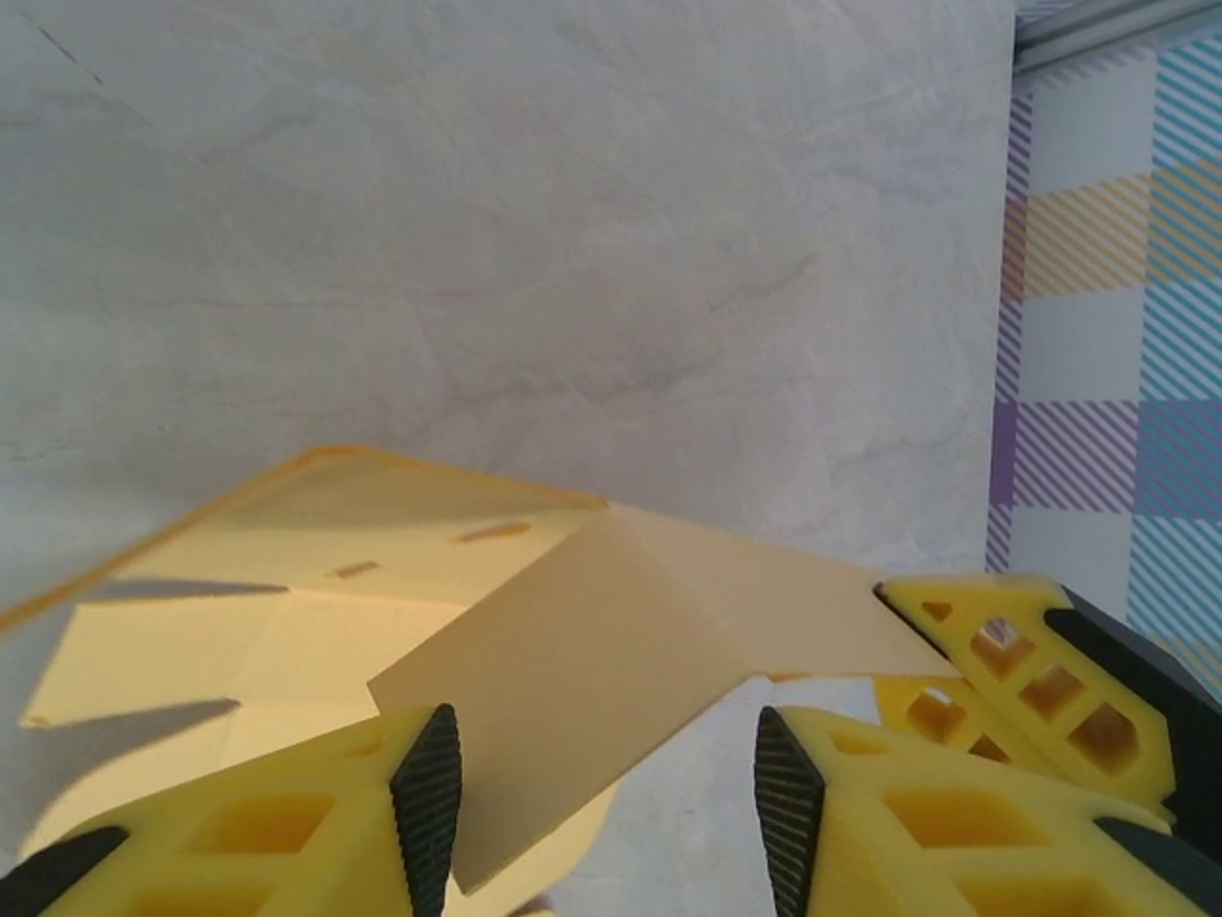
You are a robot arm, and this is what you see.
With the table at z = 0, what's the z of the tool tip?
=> 19.1 cm.
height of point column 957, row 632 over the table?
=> 18.7 cm.
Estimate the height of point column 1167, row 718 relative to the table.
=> 22.4 cm.
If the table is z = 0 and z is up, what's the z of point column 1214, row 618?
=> 12.7 cm.
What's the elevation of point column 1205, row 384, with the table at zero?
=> 11.3 cm.
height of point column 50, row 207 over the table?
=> 0.0 cm.
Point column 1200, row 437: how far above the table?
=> 11.2 cm.
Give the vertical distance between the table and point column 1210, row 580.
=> 12.3 cm.
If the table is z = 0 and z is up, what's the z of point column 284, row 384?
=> 0.0 cm.
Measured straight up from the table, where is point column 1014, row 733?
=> 20.0 cm.
